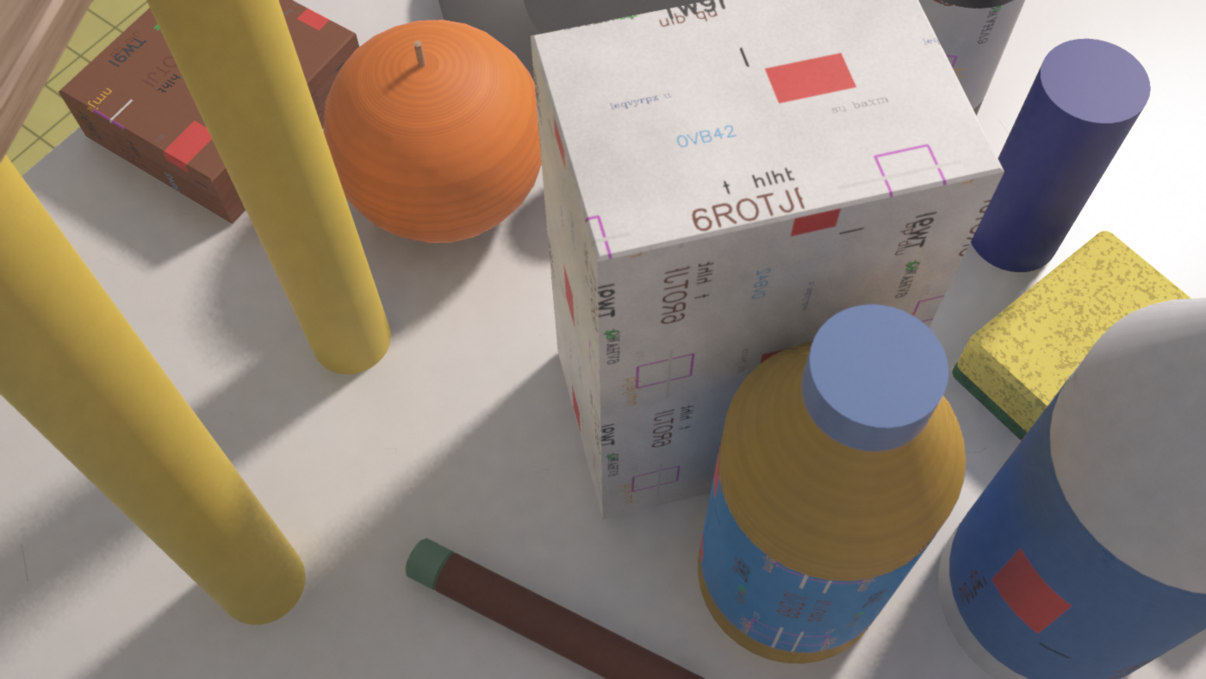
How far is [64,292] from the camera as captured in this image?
0.729 feet

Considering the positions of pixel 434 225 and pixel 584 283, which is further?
pixel 434 225

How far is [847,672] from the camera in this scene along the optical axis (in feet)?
1.25

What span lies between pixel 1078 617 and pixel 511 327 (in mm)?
214

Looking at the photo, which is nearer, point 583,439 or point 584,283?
point 584,283

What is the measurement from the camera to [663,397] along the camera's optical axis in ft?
1.08

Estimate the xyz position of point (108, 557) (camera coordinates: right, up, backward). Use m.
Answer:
(-0.163, -0.071, -0.399)

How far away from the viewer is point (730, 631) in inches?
14.96

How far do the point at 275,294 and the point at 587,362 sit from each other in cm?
16.5

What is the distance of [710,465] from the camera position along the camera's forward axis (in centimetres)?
38.4

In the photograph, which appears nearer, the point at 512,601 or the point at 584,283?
the point at 584,283

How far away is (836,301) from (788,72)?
0.06 m

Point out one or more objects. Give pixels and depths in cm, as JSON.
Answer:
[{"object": "cylinder", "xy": [1059, 150], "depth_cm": 38.5}]

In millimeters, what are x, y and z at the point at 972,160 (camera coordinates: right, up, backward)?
(82, 40, -270)

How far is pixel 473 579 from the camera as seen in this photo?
38.1cm

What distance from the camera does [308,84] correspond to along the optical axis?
45.7cm

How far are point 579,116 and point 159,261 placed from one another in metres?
0.24

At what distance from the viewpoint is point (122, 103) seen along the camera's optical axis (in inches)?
17.75
